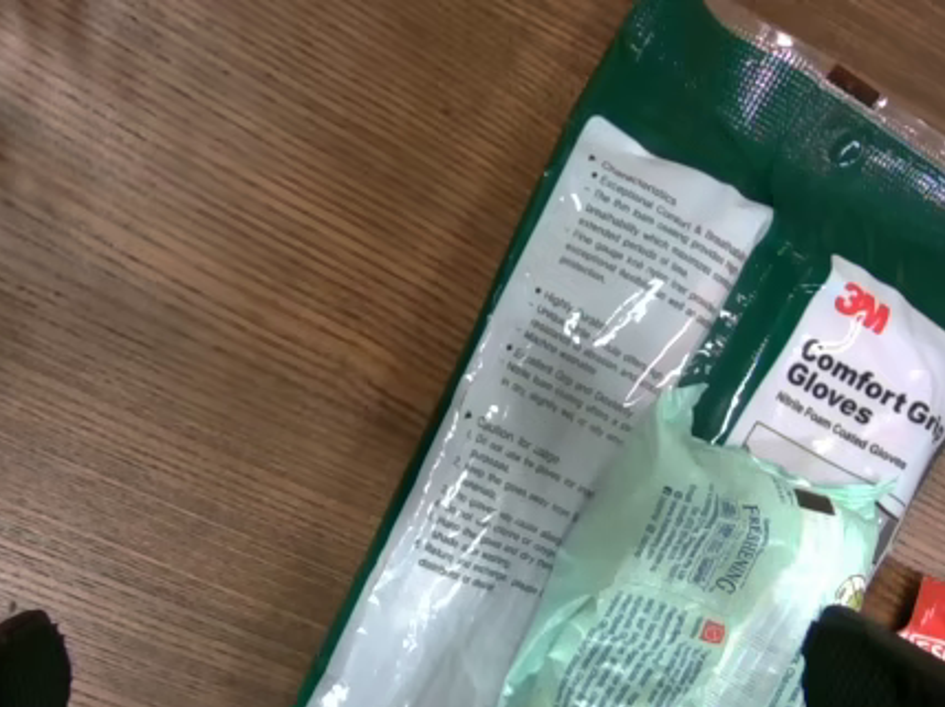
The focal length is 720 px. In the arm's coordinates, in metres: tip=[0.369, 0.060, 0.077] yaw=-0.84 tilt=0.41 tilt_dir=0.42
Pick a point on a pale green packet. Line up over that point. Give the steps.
Pale green packet: at (714, 549)
Spot straight below the gripper: (393, 508)
Offset right in the picture ≈ 0.065 m
Offset up in the picture ≈ -0.002 m
Picture right, in the arm's axes = (cos(yaw), sin(yaw)) = (cos(-0.84), sin(-0.84)) = (0.667, -0.745)
Picture up, in the arm's axes = (-sin(yaw), cos(yaw)) = (0.745, 0.667)
Move = offset right × picture right + offset up × picture up = 0.065 × (0.667, -0.745) + (-0.002) × (0.745, 0.667) = (0.042, -0.050) m
Target = tip + move = (0.369, 0.060) + (0.042, -0.050) = (0.411, 0.010) m
Distance to move = √(0.042² + (-0.050)²) = 0.065 m
Lined up before moving (within 0.02 m)? 0.065 ≥ 0.02, so no
